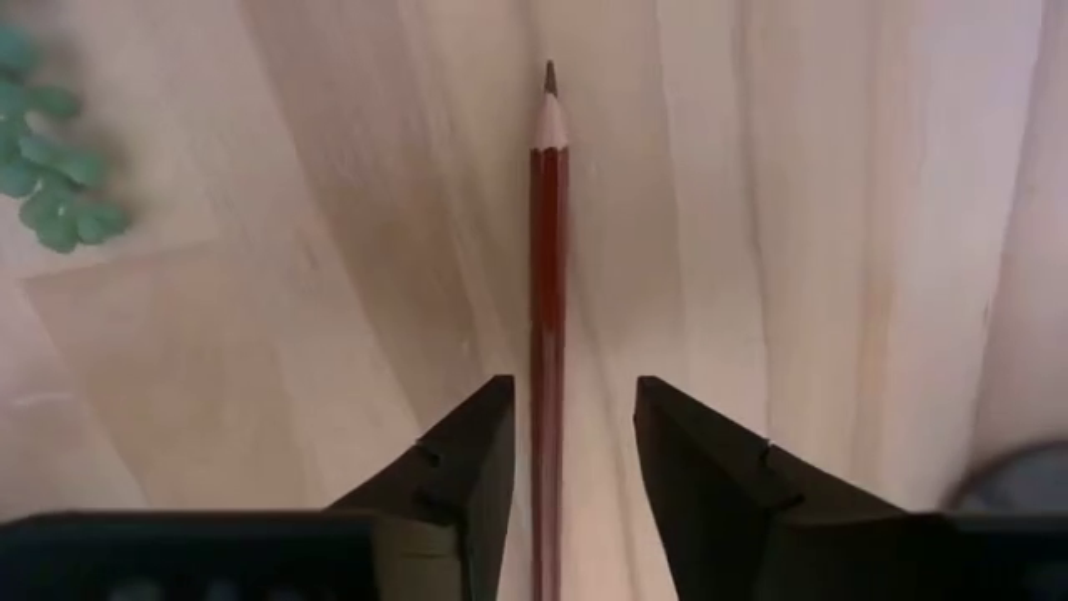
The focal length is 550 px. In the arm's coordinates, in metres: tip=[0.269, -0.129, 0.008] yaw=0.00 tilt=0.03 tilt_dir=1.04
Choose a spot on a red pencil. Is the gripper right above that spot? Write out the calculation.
Red pencil: pixel (546, 284)
Going straight down, the gripper lands at: (572, 358)
Offset right in the picture ≈ -0.007 m
Offset up in the picture ≈ 0.019 m
Picture right, in the arm's axes = (cos(yaw), sin(yaw)) = (cos(0.00), sin(0.00)) = (1.000, 0.000)
Picture up, in the arm's axes = (-sin(yaw), cos(yaw)) = (0.000, 1.000)
Move = offset right * picture right + offset up * picture up = -0.007 * (1.000, 0.000) + 0.019 * (0.000, 1.000) = (-0.007, 0.019) m
Goal = tip + move = (0.269, -0.129) + (-0.007, 0.019) = (0.262, -0.110) m
Length of the move = sqrt((-0.007)^2 + 0.019^2) = 0.02025 m
Lined up (within 0.02 m)? 0.02025 >= 0.02, so no
